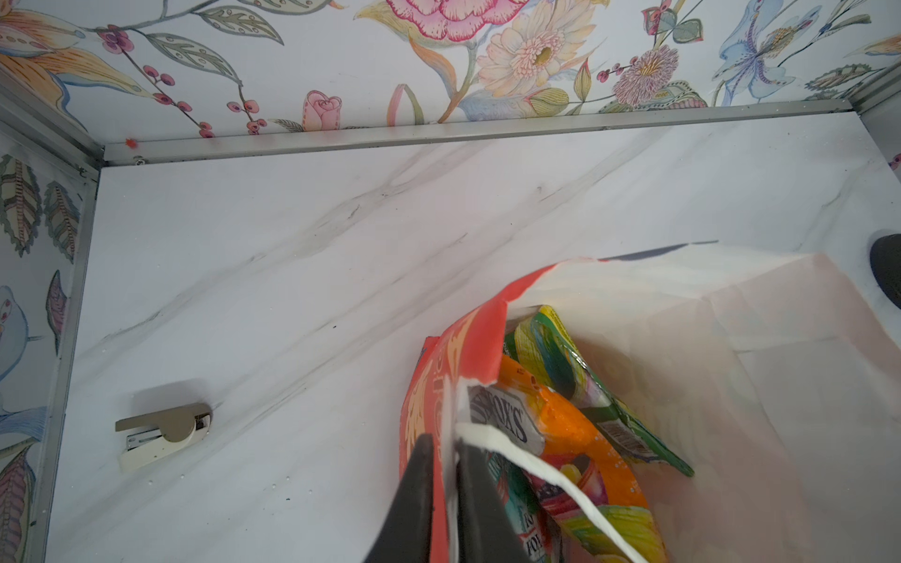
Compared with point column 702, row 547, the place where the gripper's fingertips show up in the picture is higher.
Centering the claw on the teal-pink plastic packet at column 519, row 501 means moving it 47 mm to the right and 125 mm down.
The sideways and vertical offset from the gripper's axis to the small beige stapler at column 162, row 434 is 237 mm to the left and 143 mm down.
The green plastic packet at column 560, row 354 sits 195 mm from the camera.
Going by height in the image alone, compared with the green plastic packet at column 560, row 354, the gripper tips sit lower.
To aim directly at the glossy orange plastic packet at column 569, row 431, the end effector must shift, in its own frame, down.
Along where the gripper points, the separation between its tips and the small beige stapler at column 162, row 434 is 117 mm.
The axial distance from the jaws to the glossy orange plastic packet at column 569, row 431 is 53 mm.
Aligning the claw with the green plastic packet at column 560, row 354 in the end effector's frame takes 70 mm to the right and 41 mm down.
